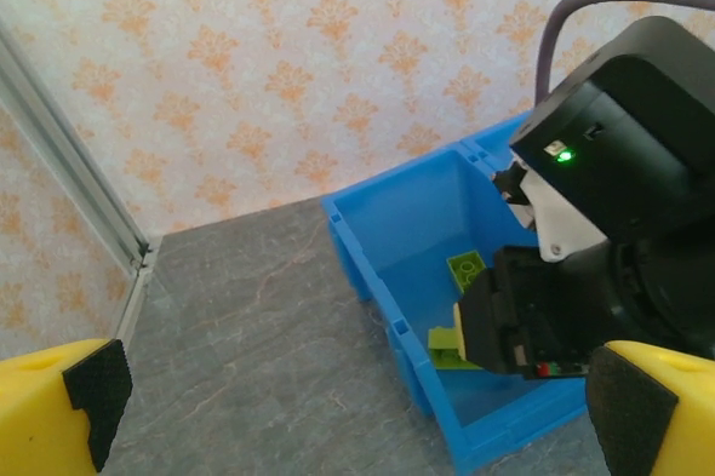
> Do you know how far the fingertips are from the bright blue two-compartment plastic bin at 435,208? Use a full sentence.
From the fingertips, the distance to the bright blue two-compartment plastic bin at 435,208 comes to 16.2 in.
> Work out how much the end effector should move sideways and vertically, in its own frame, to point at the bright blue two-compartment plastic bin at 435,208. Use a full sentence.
It's 3.1 in right and 6.5 in down in the gripper's frame.
